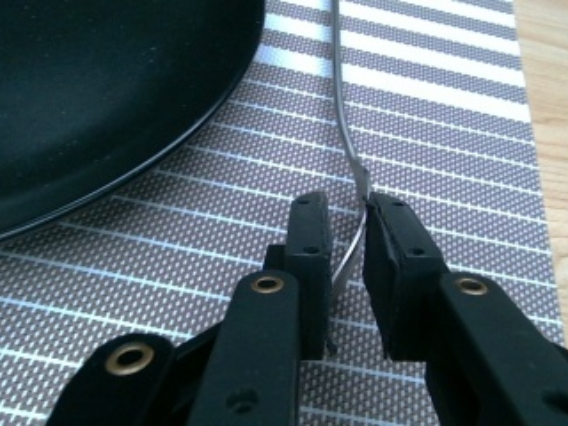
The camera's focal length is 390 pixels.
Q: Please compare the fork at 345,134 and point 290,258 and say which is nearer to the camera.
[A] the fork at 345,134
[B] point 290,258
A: [B]
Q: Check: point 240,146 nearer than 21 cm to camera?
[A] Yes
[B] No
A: [A]
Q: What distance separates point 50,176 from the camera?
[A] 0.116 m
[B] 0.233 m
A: [A]
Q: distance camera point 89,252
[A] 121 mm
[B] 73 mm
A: [A]
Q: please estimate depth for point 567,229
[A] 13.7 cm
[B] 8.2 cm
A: [A]
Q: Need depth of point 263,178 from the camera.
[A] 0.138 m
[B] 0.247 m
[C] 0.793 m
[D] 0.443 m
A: [A]
